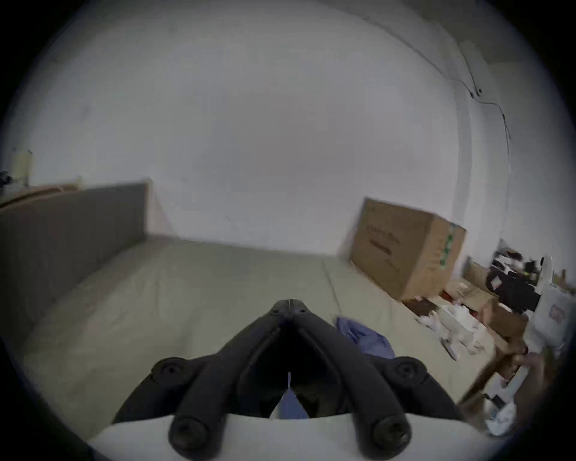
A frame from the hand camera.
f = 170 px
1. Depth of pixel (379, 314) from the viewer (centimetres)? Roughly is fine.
62 centimetres
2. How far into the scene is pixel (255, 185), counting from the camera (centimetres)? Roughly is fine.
102 centimetres
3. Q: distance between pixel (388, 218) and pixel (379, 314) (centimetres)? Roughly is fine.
59 centimetres
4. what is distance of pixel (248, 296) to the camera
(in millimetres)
606 millimetres
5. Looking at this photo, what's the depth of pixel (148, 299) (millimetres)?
419 millimetres
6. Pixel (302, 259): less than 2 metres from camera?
yes
